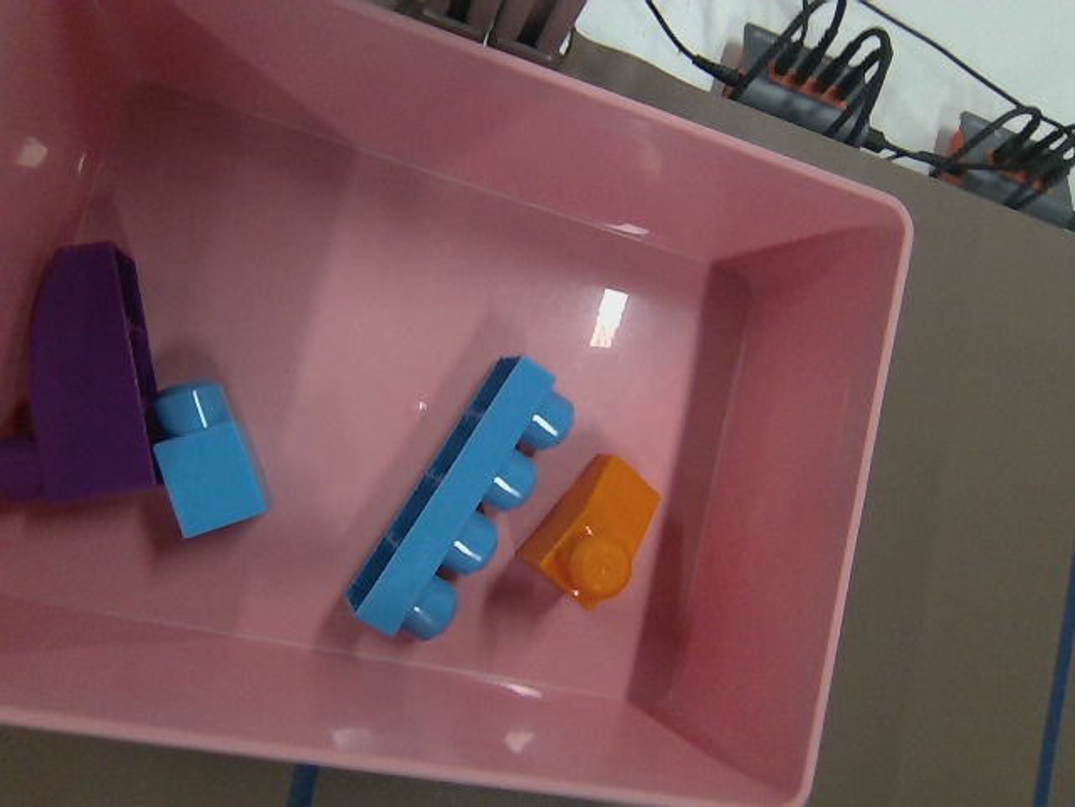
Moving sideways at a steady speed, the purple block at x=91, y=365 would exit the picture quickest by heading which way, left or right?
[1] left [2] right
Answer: [1]
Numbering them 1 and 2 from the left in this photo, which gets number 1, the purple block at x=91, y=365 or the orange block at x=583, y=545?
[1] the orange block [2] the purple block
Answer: [2]
